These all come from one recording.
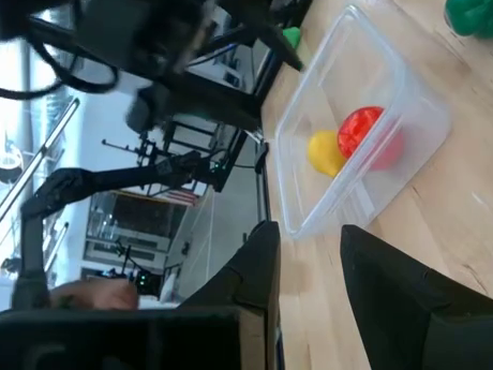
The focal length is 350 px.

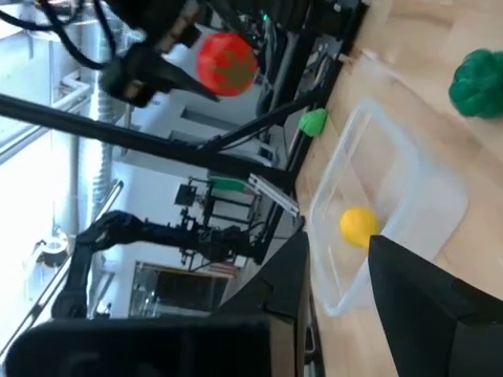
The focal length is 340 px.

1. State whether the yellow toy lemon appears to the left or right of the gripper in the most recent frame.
right
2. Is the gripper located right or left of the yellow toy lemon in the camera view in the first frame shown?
left
